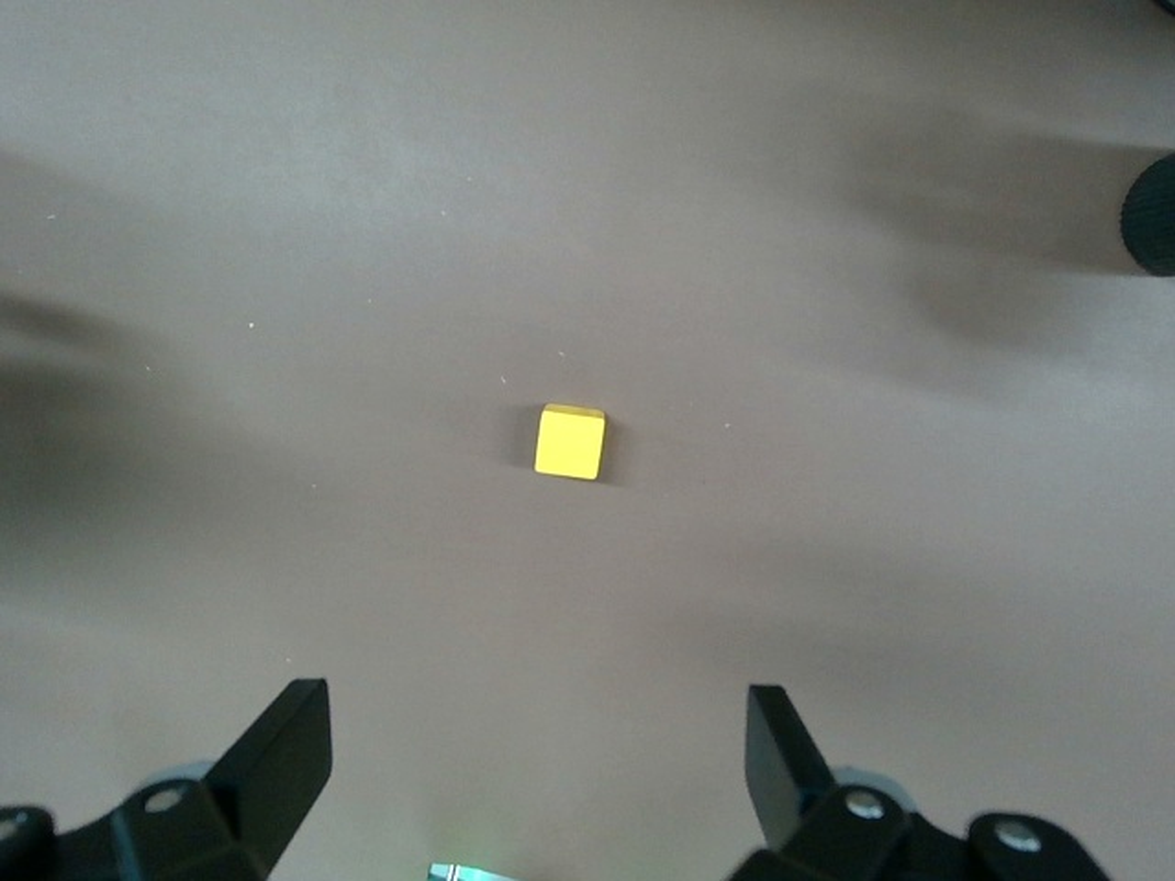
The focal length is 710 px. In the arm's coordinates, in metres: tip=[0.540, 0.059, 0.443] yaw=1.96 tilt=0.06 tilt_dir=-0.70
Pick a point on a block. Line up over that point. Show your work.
Block: pixel (571, 445)
Spot straight below the gripper: (602, 445)
Offset right in the image ≈ -0.023 m
Offset up in the image ≈ 0.001 m
Image right, in the arm's axes = (cos(yaw), sin(yaw)) = (cos(1.96), sin(1.96)) = (-0.379, 0.925)
Image up, in the arm's axes = (-sin(yaw), cos(yaw)) = (-0.925, -0.379)
Move = offset right × image right + offset up × image up = -0.023 × (-0.379, 0.925) + 0.001 × (-0.925, -0.379) = (0.008, -0.022) m
Target = tip + move = (0.540, 0.059) + (0.008, -0.022) = (0.548, 0.037) m
Length of the move = √(0.008² + (-0.022)²) = 0.023 m
Lined up before the move (within 0.02 m)? 0.023 ≥ 0.02, so no
